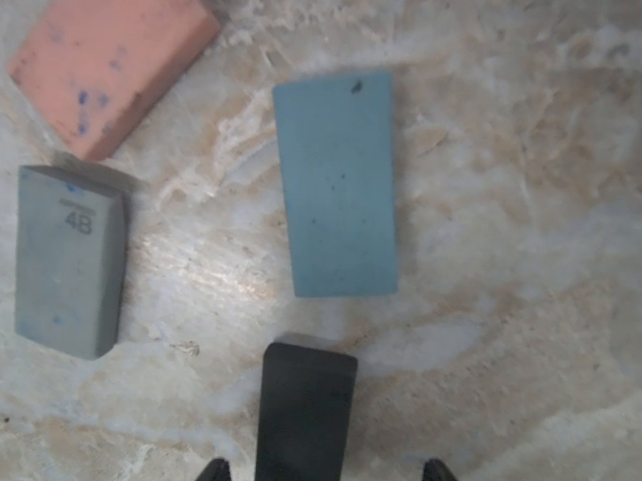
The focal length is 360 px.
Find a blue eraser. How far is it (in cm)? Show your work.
Position in the image: (332, 111)
Endpoints: (283, 186), (393, 182)
Size in the image = √((393 - 283)² + (186 - 182)²) = 110 px
Actual size ≈ 2.4 cm
Distance = focal length · actual size / size in the image = 360 · 2.4 / 110 = 7.9 cm
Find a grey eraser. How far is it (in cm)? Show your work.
Position in the image: (71, 229)
Endpoints: (68, 353), (73, 173)
Size in the image = √((73 - 68)² + (353 - 173)²) = 180 px
Actual size ≈ 4.6 cm
Distance = focal length · actual size / size in the image = 360 · 4.6 / 180 = 9.2 cm
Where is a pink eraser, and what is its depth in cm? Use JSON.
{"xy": [125, 26], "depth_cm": 7.6}
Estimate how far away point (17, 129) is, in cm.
9.5
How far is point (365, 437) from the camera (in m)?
0.107
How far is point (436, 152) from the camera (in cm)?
8.4
